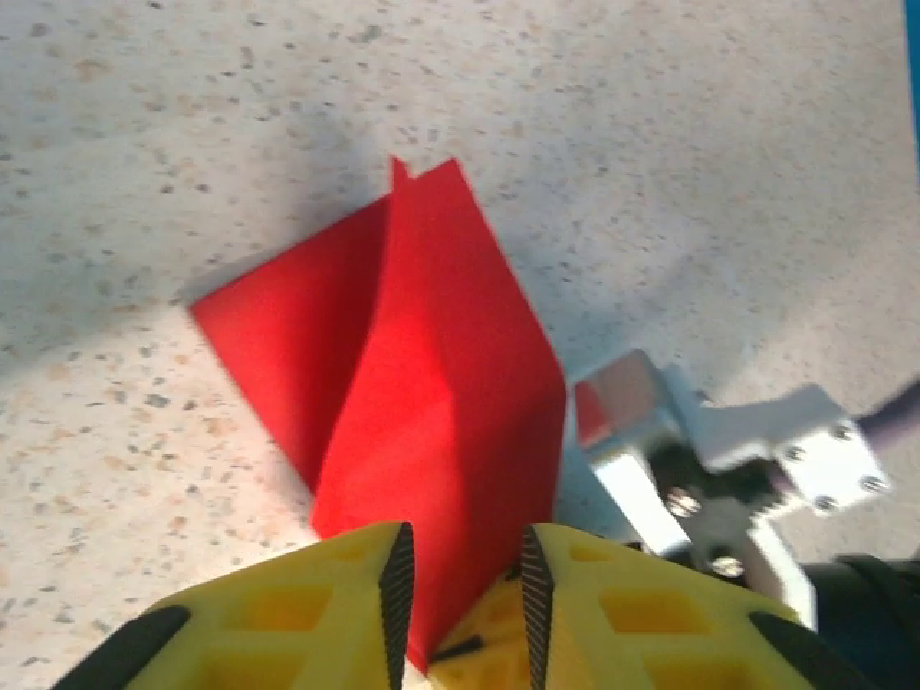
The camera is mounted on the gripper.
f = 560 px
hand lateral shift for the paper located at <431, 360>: 0.012 meters to the left
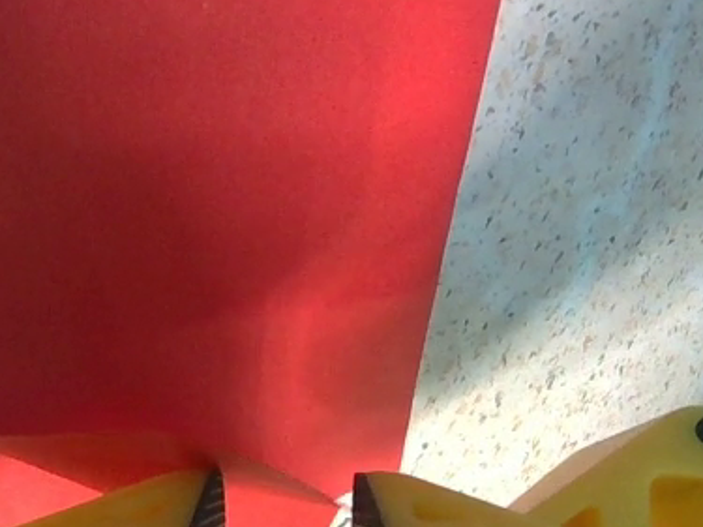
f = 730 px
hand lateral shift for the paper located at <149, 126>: 0.018 meters to the left
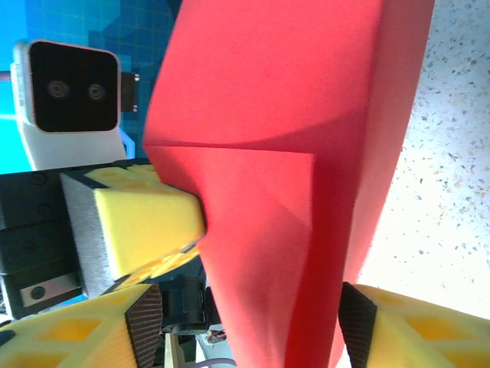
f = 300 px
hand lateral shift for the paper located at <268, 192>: 0.005 meters to the right
